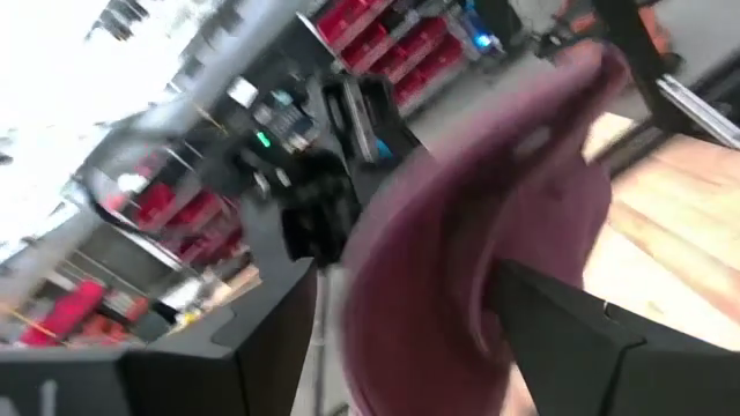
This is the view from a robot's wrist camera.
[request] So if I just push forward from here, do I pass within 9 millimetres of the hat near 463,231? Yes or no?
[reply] No.
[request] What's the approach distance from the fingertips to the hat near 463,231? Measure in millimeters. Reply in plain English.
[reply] 13 millimetres from the fingertips.
